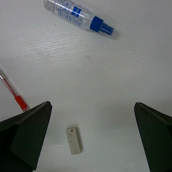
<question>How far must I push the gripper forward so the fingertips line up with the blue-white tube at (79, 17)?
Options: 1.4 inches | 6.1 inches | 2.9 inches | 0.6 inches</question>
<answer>6.1 inches</answer>
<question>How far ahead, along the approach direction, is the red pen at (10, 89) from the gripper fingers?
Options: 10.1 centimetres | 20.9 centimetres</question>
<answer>10.1 centimetres</answer>
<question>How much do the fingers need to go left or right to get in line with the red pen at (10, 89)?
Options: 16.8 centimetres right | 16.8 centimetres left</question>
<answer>16.8 centimetres left</answer>
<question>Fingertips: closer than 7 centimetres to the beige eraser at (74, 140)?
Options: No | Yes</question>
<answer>No</answer>
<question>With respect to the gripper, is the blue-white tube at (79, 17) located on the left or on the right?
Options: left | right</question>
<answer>left</answer>
